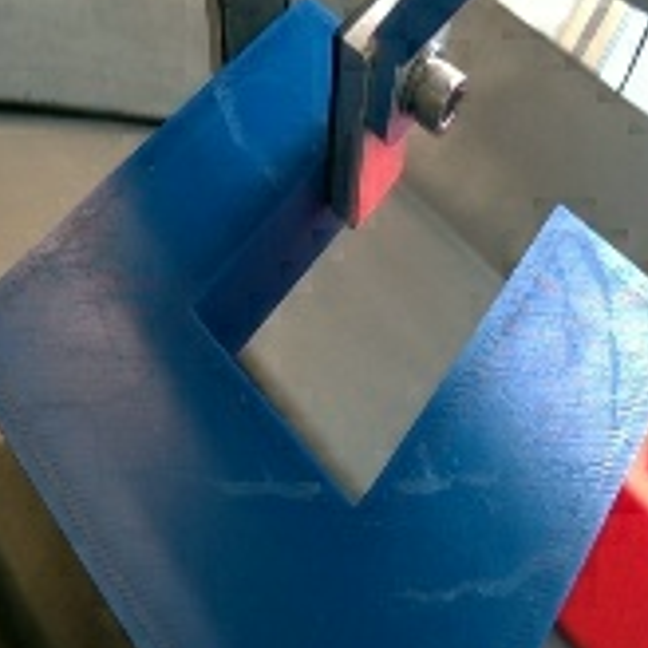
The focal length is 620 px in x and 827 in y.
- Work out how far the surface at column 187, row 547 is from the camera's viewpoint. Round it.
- around 14 centimetres
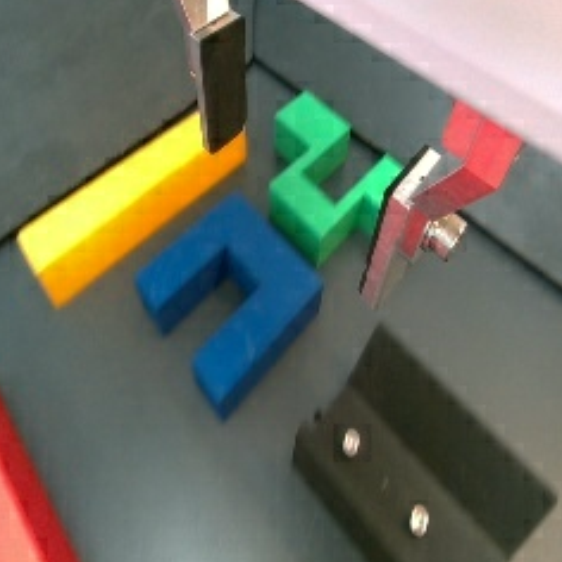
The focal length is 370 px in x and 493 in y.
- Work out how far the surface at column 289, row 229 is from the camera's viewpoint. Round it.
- around 32 centimetres
